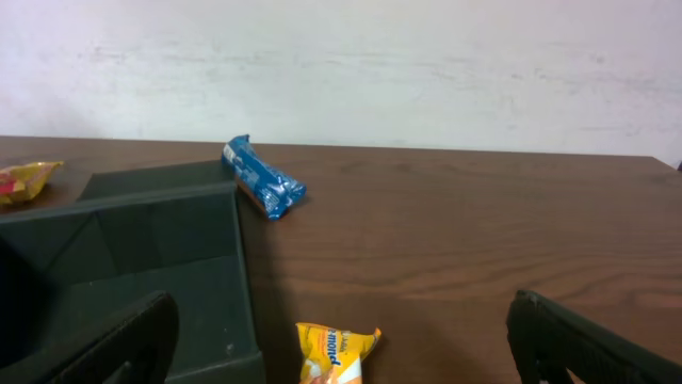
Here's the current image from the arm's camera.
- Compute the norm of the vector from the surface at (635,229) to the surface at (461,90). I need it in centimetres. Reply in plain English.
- Best guess: 30.1 centimeters.
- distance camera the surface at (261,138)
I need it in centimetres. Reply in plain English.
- It's about 61.9 centimeters away.
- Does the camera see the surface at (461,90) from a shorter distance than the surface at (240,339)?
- no
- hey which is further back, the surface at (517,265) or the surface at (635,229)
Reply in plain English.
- The surface at (635,229).
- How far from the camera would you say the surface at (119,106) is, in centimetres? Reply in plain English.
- I'd estimate 59.9 centimeters.
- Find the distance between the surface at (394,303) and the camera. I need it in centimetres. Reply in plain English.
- 31.2 centimeters from the camera.
